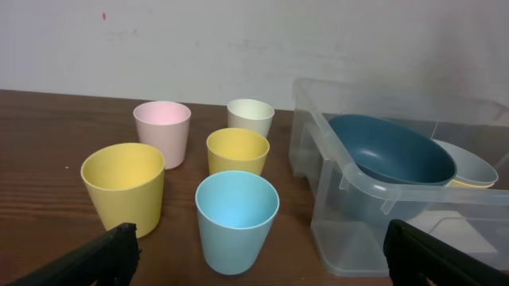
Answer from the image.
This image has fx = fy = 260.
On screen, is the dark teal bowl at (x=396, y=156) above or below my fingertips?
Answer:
above
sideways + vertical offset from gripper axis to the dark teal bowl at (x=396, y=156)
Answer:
0.218 meters right, 0.121 meters down
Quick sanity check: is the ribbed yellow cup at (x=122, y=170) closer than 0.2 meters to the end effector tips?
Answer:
no
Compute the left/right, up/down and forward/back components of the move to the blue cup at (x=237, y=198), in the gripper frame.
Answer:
0.020 meters left, 0.102 meters down, 0.152 meters forward
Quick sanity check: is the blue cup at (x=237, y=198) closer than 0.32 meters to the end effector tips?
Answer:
yes
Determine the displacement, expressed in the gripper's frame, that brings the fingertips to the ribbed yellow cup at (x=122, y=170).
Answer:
0.152 meters left, 0.084 meters down, 0.178 meters forward
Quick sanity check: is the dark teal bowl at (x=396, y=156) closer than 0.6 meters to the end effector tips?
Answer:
yes
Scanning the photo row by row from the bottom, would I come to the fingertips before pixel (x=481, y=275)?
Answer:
no
